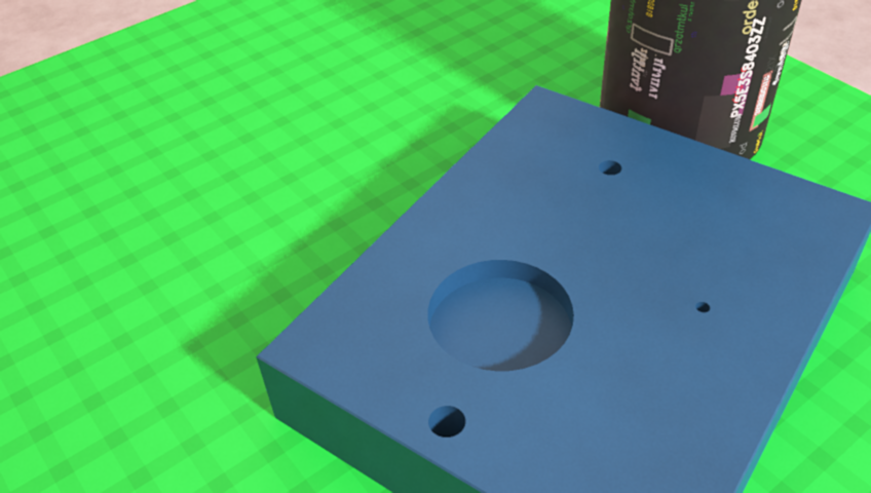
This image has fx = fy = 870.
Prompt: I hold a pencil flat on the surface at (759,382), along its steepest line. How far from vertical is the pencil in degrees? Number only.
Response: 90

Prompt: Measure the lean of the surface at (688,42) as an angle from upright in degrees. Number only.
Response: 0

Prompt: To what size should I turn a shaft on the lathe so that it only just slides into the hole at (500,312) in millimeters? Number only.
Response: 43

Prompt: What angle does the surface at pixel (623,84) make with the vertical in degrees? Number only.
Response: 0

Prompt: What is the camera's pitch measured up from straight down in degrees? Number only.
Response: 45

